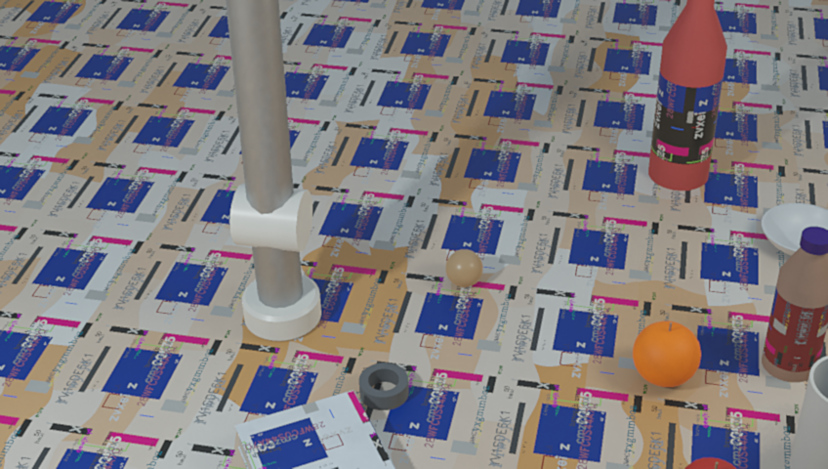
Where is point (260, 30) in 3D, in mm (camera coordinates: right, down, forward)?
(-143, -189, 1162)

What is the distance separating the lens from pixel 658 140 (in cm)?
154.9

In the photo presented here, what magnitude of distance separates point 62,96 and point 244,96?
2.222ft

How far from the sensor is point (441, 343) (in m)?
1.354

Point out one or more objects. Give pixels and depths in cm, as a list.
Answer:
- bottle [799, 310]: 123.9 cm

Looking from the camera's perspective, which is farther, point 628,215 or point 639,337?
point 628,215

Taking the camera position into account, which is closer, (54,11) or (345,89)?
(345,89)

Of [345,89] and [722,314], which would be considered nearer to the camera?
[722,314]

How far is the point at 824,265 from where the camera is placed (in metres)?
1.218

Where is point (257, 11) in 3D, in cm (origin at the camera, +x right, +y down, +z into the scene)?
(-14.4, -20.6, 115.1)

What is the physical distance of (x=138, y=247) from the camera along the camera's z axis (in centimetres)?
150.0

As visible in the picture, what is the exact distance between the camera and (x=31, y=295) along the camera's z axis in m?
1.432

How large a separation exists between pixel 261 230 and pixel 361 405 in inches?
8.15

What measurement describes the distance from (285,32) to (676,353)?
0.921m

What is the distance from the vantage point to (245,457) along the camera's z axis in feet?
3.990

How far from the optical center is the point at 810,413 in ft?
3.739

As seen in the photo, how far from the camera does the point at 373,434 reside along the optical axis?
1207 mm

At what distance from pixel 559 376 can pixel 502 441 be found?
0.112 metres
